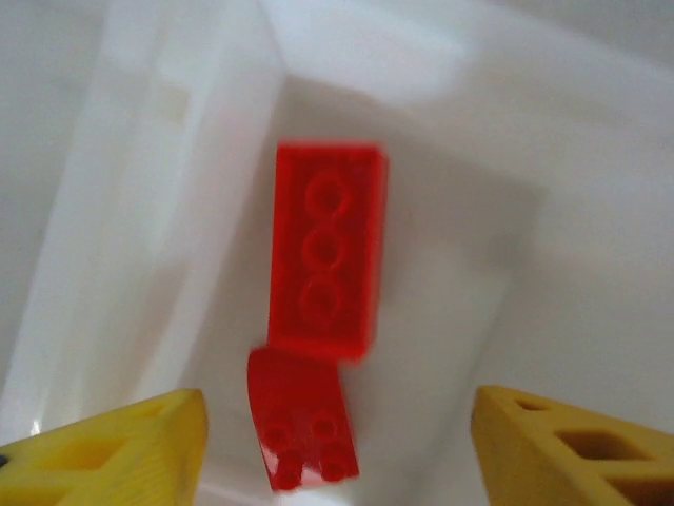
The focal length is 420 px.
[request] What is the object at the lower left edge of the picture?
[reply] A yellow gripper finger
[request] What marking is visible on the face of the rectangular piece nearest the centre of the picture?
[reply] It has a row of three round rings running along its length.
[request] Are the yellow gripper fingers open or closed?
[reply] Open
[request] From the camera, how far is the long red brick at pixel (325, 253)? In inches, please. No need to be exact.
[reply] about 5 in
